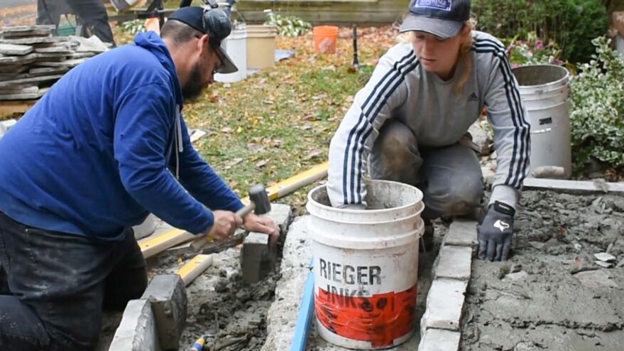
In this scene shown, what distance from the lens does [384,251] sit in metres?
3.08

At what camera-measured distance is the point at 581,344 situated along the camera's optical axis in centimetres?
291

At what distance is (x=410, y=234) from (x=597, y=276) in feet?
3.14

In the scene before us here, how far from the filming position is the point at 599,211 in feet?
13.9

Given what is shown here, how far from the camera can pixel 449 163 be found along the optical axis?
3.96 metres

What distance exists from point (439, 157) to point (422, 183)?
17 centimetres

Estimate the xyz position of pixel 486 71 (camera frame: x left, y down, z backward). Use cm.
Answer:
(-83, -50, -360)

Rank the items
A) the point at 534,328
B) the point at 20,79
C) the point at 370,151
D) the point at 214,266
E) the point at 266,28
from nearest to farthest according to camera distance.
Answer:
1. the point at 534,328
2. the point at 370,151
3. the point at 214,266
4. the point at 20,79
5. the point at 266,28

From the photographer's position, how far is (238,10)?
526 inches

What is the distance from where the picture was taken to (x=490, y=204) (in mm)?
3710

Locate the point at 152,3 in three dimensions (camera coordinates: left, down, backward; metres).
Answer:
(2.31, -2.48, -10.90)

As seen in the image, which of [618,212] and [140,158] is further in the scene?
[618,212]

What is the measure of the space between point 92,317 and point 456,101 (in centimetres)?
200

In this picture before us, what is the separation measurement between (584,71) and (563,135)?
1272mm

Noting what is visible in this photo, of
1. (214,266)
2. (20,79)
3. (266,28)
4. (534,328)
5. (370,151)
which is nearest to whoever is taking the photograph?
(534,328)

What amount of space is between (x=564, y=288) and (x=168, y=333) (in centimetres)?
180

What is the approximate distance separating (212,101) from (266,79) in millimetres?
1053

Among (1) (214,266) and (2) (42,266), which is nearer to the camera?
(2) (42,266)

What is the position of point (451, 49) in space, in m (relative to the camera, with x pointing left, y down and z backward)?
(-0.63, -0.57, -3.39)

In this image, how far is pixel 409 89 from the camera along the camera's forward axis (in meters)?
3.56

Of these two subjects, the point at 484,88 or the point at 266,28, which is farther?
the point at 266,28

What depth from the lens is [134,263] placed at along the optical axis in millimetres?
3935

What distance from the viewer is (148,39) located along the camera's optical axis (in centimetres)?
337
